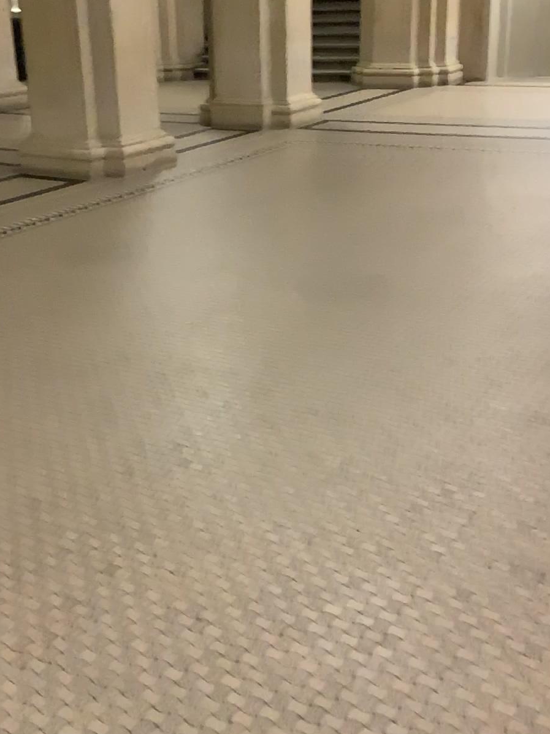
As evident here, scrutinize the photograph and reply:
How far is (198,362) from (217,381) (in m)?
0.20

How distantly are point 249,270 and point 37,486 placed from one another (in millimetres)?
2216

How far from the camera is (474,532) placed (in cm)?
257

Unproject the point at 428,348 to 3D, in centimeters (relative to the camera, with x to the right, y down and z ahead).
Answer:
(59, -7, 379)

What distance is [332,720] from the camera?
6.42 feet

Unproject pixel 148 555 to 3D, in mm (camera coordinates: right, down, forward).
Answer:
(-323, 478, 2511)

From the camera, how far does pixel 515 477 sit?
2.84 meters

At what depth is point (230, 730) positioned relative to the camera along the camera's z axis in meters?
1.94

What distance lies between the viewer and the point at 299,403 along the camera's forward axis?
336 centimetres

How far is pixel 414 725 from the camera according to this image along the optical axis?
6.38 ft

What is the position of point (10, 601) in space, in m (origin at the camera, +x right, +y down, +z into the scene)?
(-0.63, 0.55, 2.33)

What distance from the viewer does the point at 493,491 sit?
9.10 feet

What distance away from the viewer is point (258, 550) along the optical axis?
252 centimetres

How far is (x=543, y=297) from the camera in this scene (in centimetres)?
430
